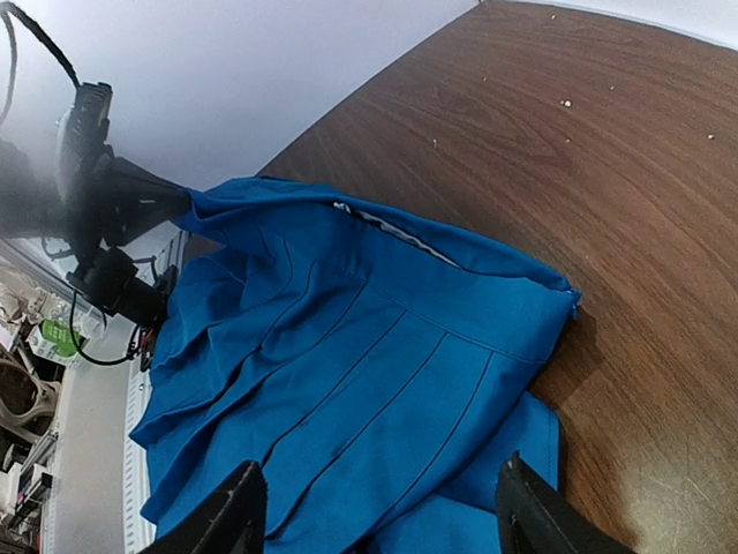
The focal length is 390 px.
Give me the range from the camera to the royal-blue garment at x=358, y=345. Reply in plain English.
The distance between the camera and the royal-blue garment comes out to 0.265 m.
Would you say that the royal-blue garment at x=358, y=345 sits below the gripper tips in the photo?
No.
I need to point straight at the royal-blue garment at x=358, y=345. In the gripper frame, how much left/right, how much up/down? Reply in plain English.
The alignment correction needed for the royal-blue garment at x=358, y=345 in the end effector's frame is 0.014 m to the left and 0.064 m down.
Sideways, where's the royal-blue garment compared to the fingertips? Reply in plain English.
Centering the tool tip on the royal-blue garment calls for a sideways translation of 0.014 m to the left.
